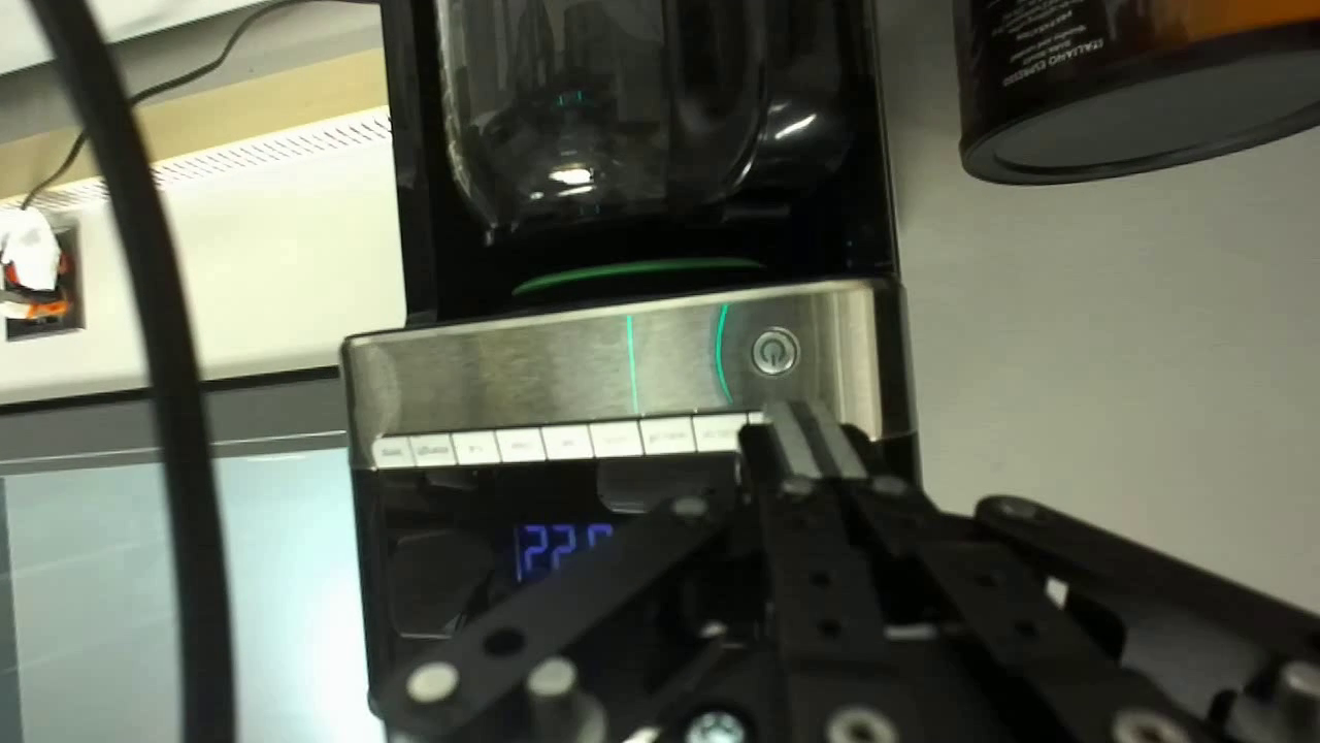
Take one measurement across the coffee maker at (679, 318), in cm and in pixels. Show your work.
Physical size: about 18.8 cm
Edges: (343, 347), (902, 300)
Size in the image = sqrt((902 - 343)^2 + (347 - 300)^2) = 561 px
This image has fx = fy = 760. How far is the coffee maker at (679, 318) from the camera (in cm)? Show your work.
Distance = focal length * physical size / size in the image = 760 * 18.8 / 561 = 25.5 cm
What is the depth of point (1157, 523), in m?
0.488
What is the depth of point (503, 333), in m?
0.241
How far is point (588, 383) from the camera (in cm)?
23.0
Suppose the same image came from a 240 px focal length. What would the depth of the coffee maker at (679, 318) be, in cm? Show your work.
Distance = focal length * physical size / size in the image = 240 * 18.8 / 561 = 8.0 cm
